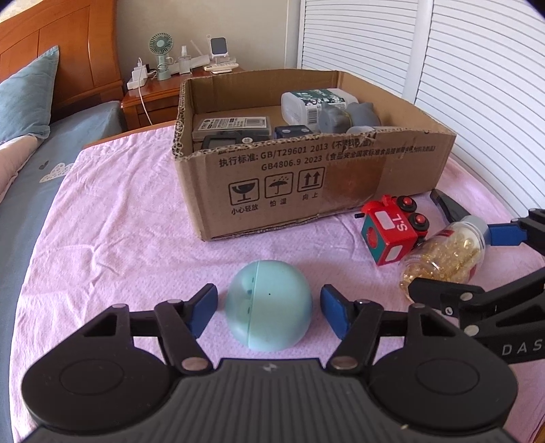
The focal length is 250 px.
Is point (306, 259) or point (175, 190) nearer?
point (306, 259)

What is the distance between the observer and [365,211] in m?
0.19

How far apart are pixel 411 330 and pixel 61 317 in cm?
22.0

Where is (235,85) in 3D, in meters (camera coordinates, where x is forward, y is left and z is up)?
(0.325, 0.049, 0.208)

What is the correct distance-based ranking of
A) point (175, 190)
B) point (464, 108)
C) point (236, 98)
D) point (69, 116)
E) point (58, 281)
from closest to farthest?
1. point (58, 281)
2. point (175, 190)
3. point (236, 98)
4. point (464, 108)
5. point (69, 116)

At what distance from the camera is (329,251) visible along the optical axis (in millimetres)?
187

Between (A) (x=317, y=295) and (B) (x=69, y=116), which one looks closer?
(A) (x=317, y=295)

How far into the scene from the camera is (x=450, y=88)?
400mm

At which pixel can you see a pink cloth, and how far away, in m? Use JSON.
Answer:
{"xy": [119, 218], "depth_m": 0.208}

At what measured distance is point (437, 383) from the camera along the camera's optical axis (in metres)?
0.04

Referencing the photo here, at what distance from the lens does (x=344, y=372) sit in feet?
0.18

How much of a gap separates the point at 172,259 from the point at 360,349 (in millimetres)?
154

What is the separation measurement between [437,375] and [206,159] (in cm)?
14.4

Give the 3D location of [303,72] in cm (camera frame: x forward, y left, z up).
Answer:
(33.7, -5.2, 24.1)

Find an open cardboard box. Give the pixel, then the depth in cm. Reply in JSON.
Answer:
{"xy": [307, 191], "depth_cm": 18.2}

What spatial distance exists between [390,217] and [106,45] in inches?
42.19

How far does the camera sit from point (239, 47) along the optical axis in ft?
3.22

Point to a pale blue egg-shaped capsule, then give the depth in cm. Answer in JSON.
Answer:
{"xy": [269, 310], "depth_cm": 12.5}

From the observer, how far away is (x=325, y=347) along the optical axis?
0.451 feet

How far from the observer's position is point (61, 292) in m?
0.15
